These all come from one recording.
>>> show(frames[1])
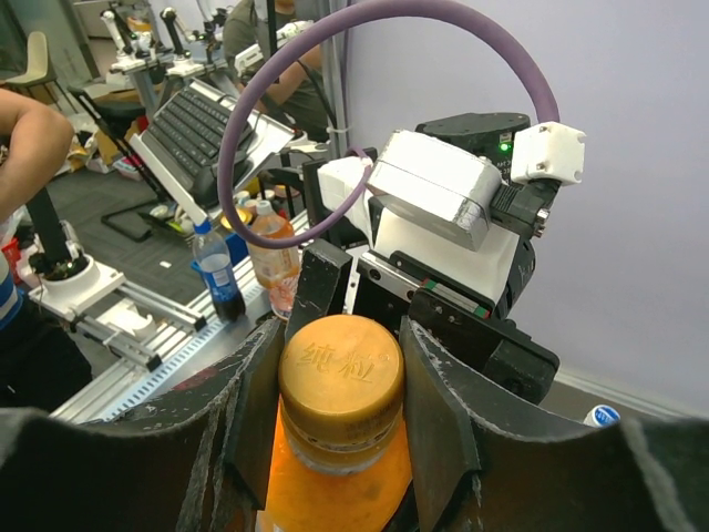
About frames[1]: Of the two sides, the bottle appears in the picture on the left.
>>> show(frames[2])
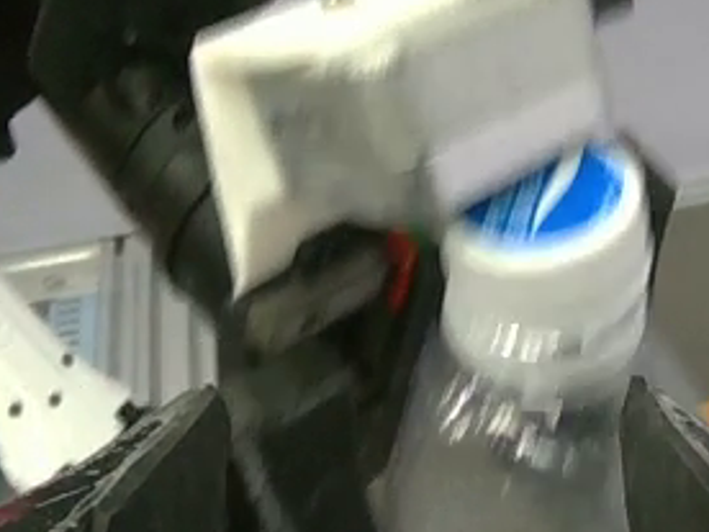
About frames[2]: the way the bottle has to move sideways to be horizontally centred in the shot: left.
